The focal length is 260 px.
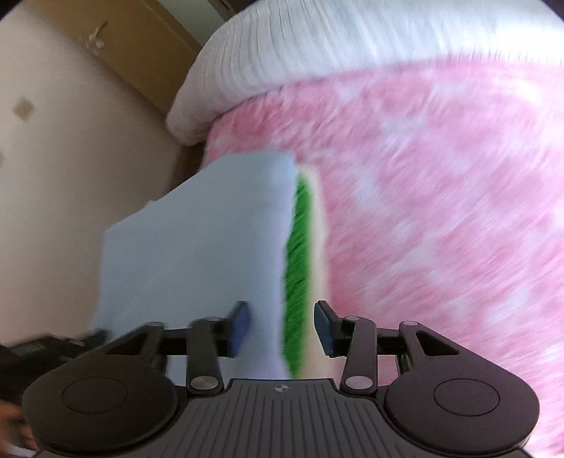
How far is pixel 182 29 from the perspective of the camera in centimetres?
128.6

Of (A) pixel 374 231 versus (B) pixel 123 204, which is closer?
(A) pixel 374 231

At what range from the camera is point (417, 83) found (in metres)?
0.310

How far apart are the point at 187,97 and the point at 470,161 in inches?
21.66

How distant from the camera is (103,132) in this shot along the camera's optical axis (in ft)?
3.072

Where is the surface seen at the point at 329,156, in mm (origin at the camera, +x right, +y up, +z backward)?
(67, 117, -336)

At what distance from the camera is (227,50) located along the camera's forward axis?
0.418m

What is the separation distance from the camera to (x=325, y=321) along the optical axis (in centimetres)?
10.6

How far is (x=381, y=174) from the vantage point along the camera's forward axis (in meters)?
0.296

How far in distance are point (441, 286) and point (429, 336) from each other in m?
0.184

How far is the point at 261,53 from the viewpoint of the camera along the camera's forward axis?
1.247 ft

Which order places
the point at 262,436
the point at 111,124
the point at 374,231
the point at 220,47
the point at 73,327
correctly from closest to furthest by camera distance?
the point at 262,436 < the point at 374,231 < the point at 220,47 < the point at 73,327 < the point at 111,124

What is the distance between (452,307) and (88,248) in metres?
1.144

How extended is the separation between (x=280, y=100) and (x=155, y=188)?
3.353 feet

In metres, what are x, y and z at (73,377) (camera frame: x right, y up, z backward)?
(-0.054, -0.035, -0.047)

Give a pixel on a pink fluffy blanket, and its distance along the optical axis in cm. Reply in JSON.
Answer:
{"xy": [441, 197], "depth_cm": 25.3}

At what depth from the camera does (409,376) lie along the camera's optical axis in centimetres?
5.6

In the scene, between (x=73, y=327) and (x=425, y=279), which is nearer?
(x=425, y=279)
